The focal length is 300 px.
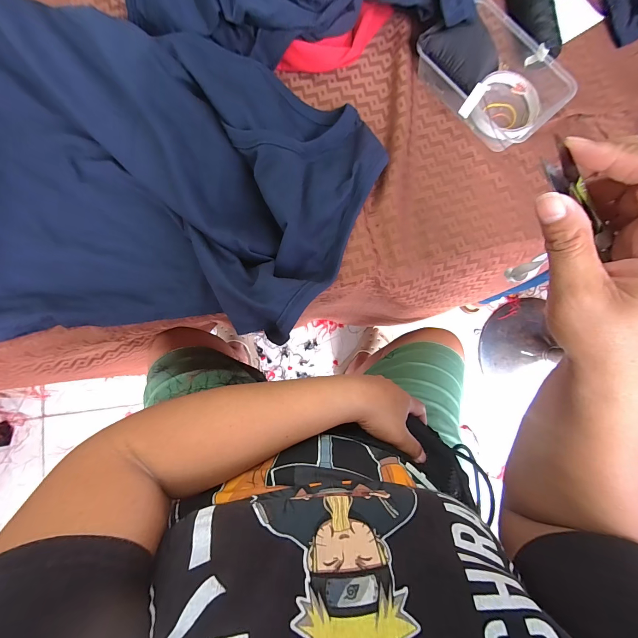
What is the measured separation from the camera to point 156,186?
11.79 inches

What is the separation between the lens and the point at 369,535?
18.6 centimetres

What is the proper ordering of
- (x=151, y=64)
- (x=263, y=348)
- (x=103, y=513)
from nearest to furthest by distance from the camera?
(x=103, y=513) < (x=151, y=64) < (x=263, y=348)

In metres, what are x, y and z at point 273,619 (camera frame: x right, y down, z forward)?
(-0.022, 0.144, 0.146)

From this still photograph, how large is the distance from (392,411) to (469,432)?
2.725 ft

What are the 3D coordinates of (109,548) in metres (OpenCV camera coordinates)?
(-0.110, 0.121, 0.160)

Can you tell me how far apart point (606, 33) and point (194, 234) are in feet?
1.965

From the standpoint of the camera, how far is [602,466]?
203 mm

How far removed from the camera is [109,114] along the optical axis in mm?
311

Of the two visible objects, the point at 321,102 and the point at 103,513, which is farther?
the point at 321,102

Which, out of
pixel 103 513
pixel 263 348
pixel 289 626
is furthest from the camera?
pixel 263 348

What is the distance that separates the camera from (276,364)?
3.258ft

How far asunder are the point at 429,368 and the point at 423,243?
0.232m

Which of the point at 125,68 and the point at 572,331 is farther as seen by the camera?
the point at 125,68

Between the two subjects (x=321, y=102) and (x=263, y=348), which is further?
(x=263, y=348)

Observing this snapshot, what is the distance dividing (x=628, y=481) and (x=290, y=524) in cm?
22.9

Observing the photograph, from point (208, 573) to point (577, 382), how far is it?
0.241 metres

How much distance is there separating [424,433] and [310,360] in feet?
2.158

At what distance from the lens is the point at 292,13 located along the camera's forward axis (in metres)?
0.322

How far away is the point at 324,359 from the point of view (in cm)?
99.7

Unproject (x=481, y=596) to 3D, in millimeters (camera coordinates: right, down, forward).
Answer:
(83, 142, 156)

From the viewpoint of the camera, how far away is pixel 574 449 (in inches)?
8.23

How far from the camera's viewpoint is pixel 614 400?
177mm
